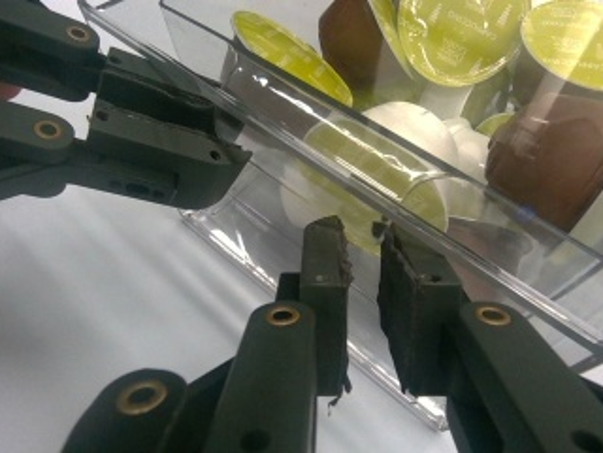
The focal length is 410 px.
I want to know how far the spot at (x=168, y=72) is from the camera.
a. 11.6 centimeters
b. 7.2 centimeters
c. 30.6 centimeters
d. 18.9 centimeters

a.

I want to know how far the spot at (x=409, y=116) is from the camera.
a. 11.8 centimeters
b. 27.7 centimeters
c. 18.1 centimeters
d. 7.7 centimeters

a.

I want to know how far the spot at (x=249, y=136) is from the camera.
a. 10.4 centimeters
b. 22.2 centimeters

a.

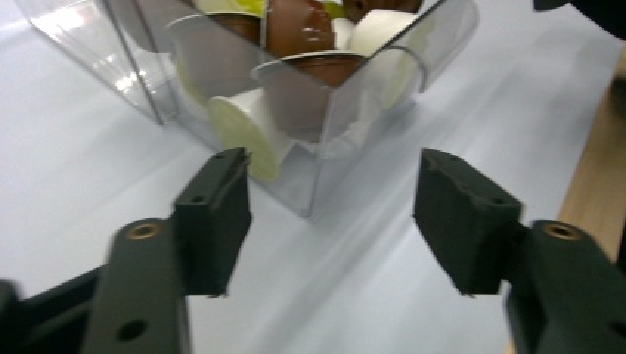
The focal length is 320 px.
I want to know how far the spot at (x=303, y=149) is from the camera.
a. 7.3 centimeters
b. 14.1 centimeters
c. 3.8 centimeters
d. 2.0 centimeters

b.

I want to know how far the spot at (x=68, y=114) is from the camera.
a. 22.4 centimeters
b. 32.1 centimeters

a.

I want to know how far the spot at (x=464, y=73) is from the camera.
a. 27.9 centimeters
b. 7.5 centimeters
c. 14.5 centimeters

a.

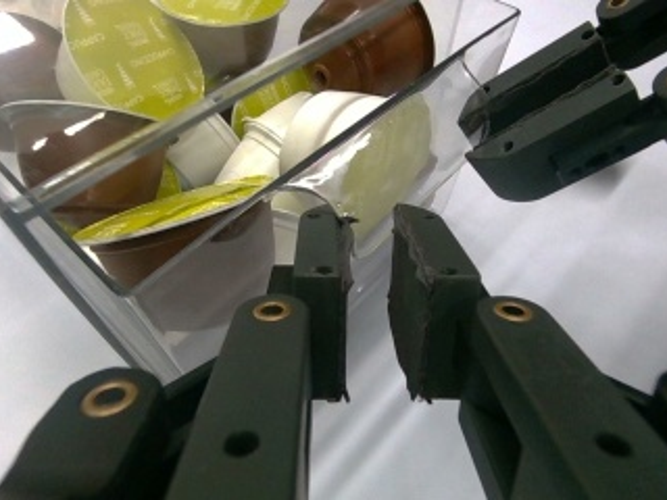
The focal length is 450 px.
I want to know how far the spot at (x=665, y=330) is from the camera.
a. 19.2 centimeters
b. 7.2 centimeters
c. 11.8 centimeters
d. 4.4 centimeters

a.

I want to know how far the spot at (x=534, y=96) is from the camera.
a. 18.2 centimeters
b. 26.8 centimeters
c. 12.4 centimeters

c.

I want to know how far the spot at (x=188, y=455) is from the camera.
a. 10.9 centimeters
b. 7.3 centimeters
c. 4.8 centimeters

c.

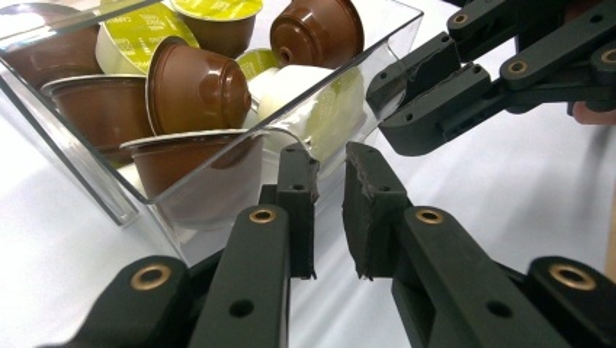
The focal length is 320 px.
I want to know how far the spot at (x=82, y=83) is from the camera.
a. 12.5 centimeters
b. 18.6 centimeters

a.

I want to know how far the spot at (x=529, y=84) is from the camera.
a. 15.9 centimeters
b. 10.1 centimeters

b.

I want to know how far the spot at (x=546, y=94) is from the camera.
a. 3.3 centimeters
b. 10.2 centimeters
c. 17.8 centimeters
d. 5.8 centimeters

b.

